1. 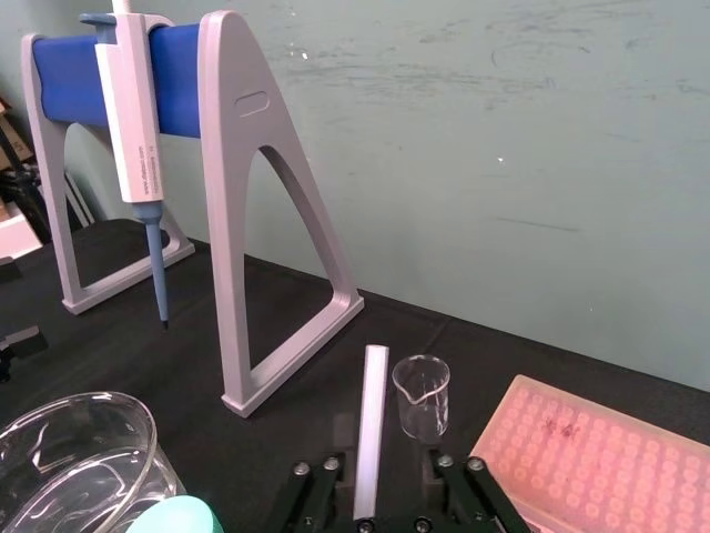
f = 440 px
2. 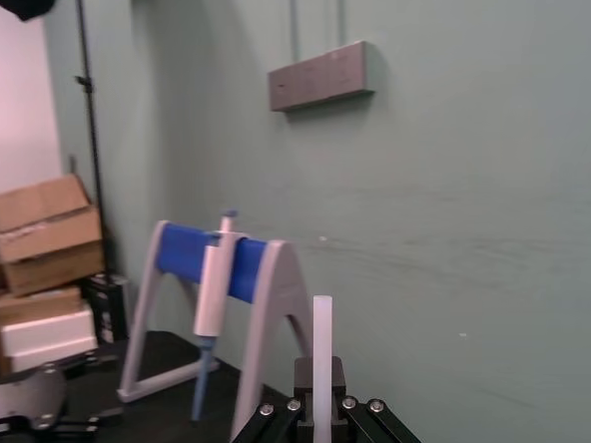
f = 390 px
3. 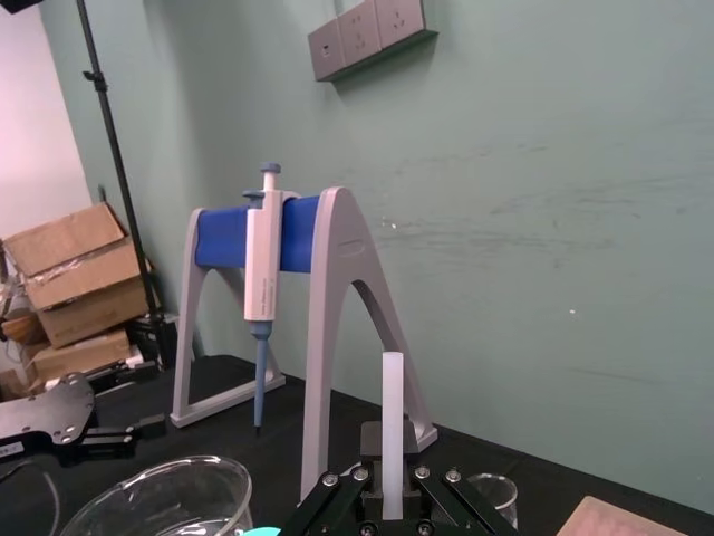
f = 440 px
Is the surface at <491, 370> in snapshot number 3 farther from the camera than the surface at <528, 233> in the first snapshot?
Yes.
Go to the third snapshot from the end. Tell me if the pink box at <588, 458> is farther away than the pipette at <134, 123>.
No.
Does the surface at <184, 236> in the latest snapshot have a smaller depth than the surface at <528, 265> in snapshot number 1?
No.
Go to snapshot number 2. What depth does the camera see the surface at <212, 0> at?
About 1059 mm.
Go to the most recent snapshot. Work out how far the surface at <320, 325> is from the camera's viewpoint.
About 362 mm.
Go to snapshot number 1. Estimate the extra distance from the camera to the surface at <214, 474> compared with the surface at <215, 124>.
About 43 mm.
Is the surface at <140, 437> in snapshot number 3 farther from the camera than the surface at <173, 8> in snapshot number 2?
No.
